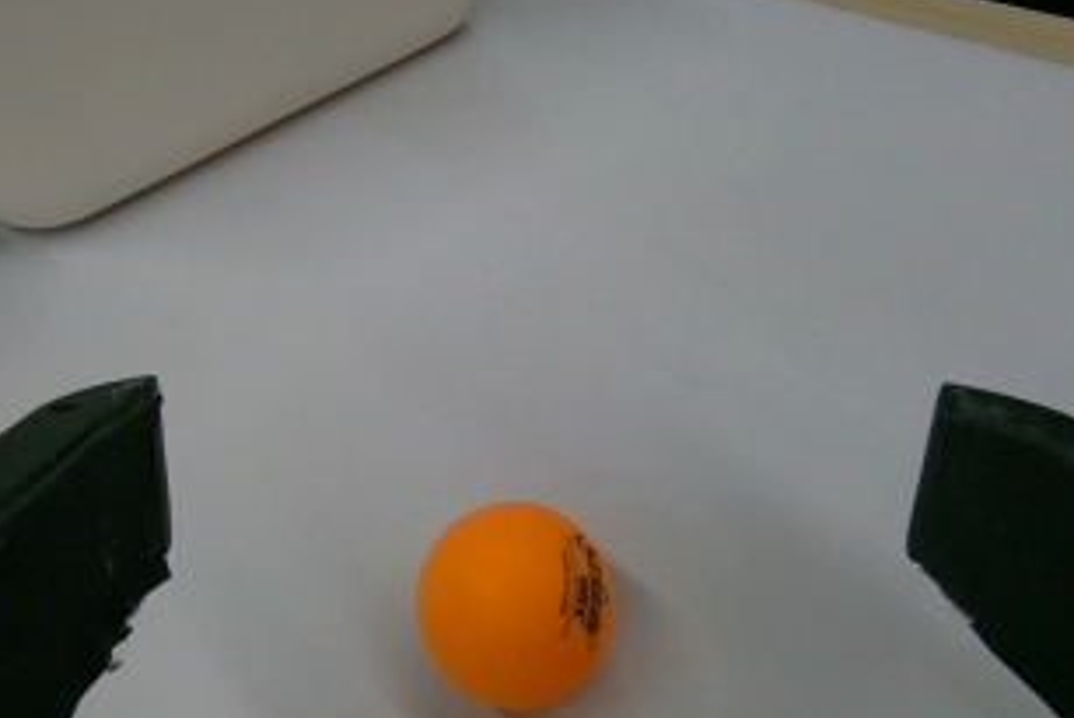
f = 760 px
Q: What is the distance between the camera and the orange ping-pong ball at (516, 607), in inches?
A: Approx. 5.4 in.
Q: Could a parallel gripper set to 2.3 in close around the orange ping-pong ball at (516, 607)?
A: Yes.
